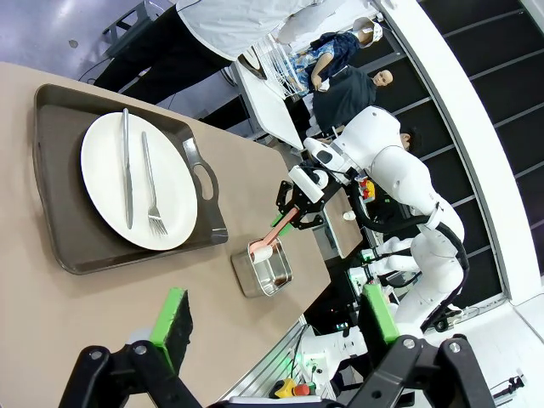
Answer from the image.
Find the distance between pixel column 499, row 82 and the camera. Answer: 320 centimeters
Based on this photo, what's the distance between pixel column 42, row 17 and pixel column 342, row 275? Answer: 256 centimeters
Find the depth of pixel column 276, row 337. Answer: 69 centimeters
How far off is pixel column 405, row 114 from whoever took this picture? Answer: 402 centimeters
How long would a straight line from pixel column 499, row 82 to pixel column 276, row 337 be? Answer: 452 centimeters
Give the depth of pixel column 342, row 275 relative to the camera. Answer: 207 centimeters
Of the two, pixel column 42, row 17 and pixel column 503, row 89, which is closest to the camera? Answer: pixel column 42, row 17
